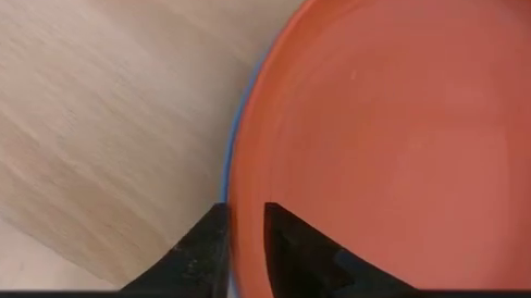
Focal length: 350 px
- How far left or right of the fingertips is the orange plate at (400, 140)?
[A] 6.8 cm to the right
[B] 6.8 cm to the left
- A
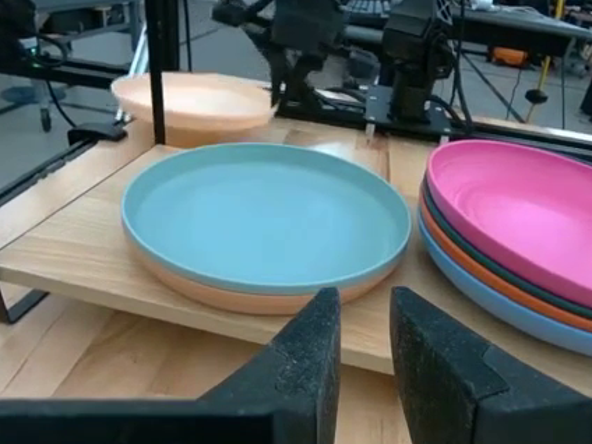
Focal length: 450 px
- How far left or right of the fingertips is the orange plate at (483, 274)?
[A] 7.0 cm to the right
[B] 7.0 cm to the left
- A
